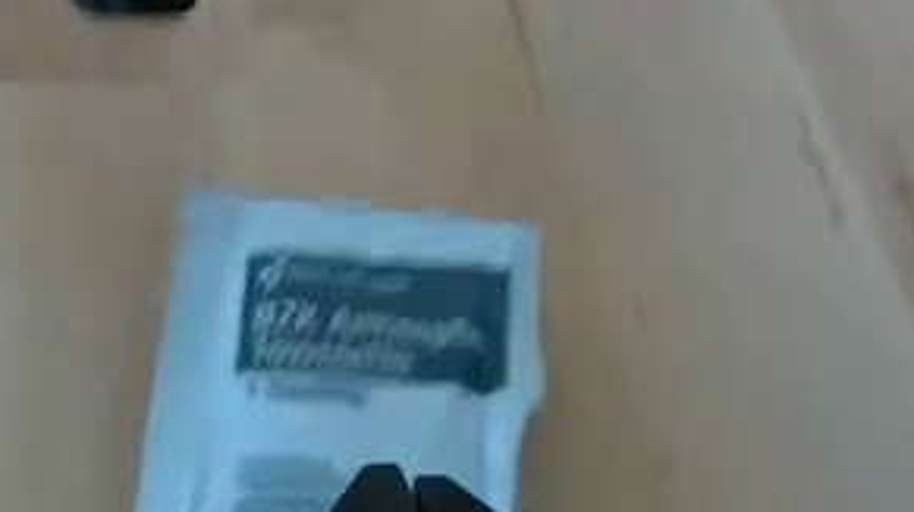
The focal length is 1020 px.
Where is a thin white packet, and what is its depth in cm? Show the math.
Position in the image: (353, 343)
Endpoints: (155, 381), (527, 422)
Apparent size = √((527 - 155)² + (422 - 381)²) = 374 px
True size ≈ 4.8 cm
Distance = focal length · true size / apparent size = 1020 · 4.8 / 374 = 13.1 cm
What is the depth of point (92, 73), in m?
0.162
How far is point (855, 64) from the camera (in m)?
0.169
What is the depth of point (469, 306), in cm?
13.7
